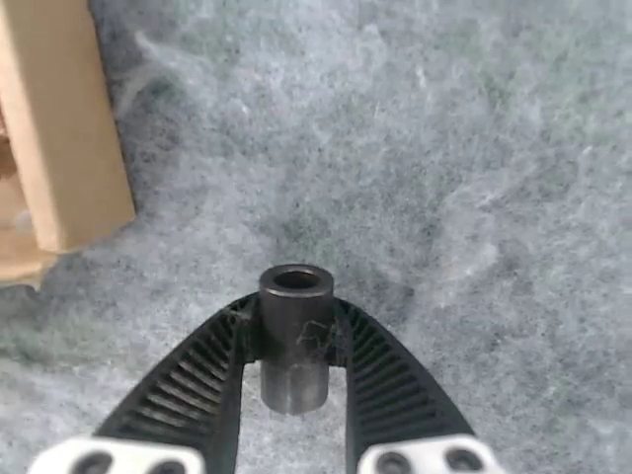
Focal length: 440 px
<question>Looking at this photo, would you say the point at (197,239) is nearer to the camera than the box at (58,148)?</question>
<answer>no</answer>
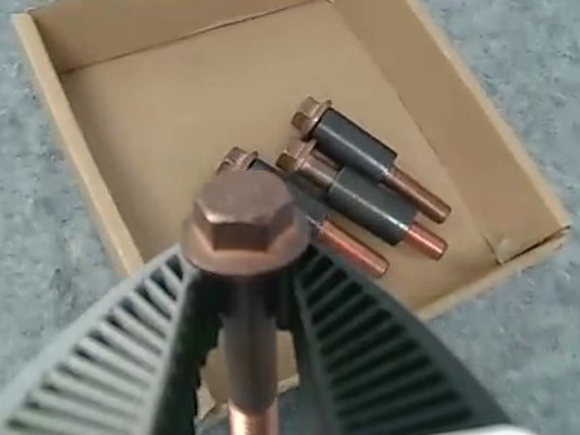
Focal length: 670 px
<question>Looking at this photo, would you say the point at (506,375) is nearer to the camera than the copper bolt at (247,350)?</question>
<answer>no</answer>
